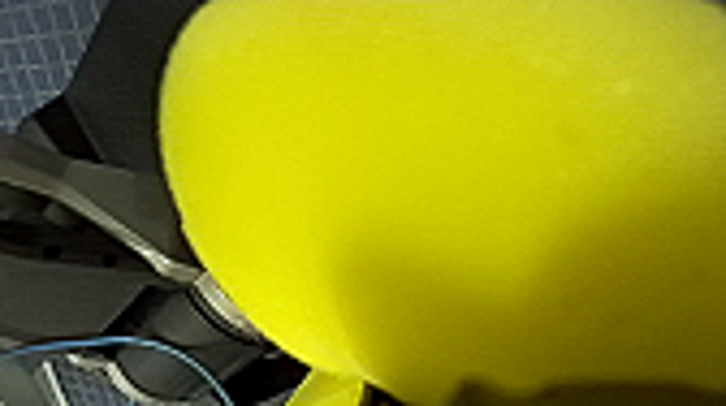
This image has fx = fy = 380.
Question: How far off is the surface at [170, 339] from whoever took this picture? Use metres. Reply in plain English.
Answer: Approximately 0.287 meters.

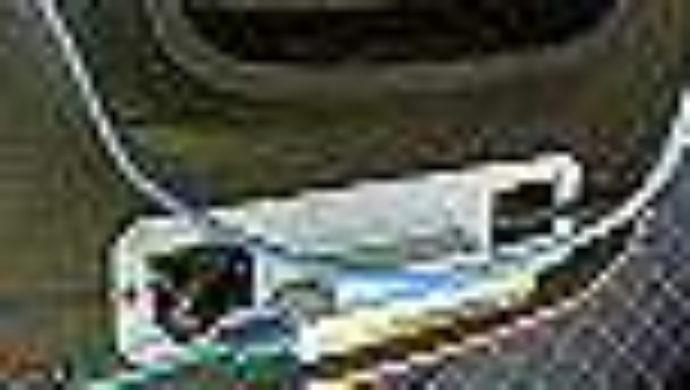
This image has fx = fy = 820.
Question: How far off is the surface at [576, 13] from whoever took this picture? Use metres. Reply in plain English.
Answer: Approximately 0.338 meters.

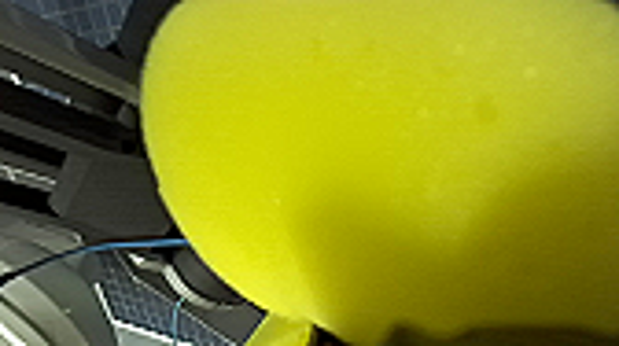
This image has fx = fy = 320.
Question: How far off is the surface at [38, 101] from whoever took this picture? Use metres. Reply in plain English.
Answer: Approximately 0.190 meters.

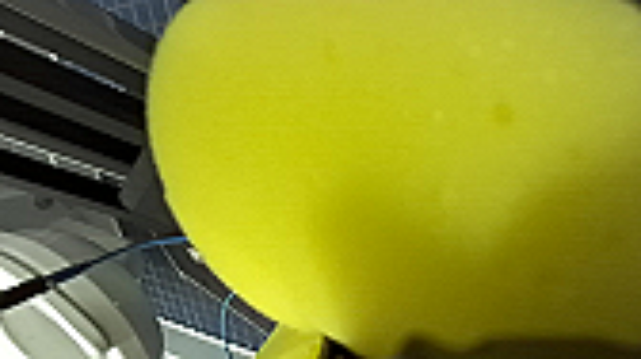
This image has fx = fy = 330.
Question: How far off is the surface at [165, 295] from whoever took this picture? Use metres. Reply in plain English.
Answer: Approximately 1.281 meters.

